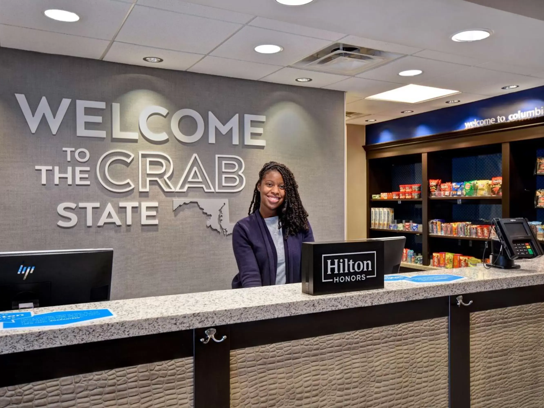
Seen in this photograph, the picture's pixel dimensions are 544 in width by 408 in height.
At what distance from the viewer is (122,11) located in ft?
9.60

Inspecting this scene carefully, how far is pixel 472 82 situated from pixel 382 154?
7.46 ft

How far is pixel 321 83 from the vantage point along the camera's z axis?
15.5ft

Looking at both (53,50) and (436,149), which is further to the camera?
(436,149)

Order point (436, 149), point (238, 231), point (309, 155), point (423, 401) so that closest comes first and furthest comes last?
point (423, 401) → point (238, 231) → point (309, 155) → point (436, 149)

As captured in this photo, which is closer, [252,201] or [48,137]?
[252,201]

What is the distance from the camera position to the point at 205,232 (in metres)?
4.32

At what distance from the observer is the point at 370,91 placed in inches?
200

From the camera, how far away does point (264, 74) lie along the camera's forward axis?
437 centimetres

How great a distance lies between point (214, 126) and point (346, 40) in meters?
1.45

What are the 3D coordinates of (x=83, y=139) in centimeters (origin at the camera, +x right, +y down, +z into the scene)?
(-155, -53, 382)

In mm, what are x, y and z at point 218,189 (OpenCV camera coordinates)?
(-499, -137, 4375)

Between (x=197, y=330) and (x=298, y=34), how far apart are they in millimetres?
2650

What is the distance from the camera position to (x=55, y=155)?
146 inches

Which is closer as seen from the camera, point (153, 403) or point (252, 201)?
point (153, 403)

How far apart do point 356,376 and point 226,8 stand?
6.49ft

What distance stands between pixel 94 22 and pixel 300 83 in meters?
2.20

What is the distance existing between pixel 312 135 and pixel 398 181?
112 inches

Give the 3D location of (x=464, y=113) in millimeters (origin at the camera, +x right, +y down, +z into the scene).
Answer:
(2344, -1105, 5746)

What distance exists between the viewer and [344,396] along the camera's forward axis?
5.14 feet

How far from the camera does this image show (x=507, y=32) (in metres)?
3.05

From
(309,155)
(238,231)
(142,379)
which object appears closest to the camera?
(142,379)

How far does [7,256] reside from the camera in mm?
1551
